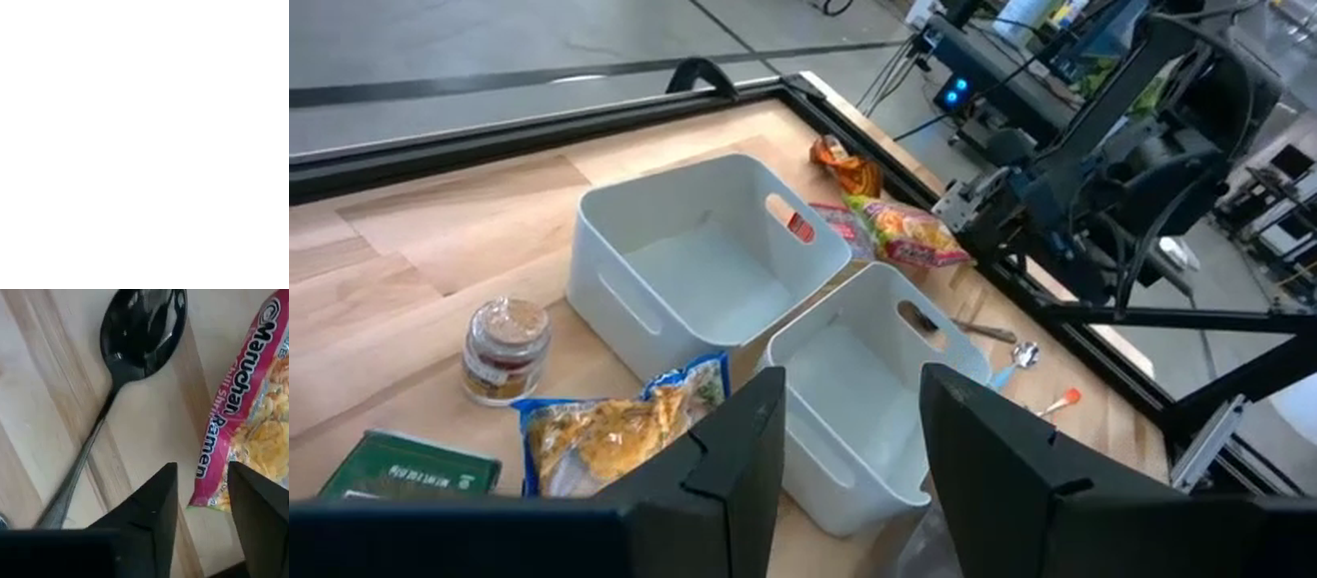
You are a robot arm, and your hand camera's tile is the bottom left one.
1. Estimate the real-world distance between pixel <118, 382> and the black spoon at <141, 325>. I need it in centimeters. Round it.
4 cm
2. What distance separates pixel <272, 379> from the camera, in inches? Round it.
5 in
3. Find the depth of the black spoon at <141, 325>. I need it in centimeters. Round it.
16 cm
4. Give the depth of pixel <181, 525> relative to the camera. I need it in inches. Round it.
8 in
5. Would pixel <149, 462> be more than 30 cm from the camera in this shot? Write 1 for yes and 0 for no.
0
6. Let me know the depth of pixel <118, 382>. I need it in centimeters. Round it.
17 cm
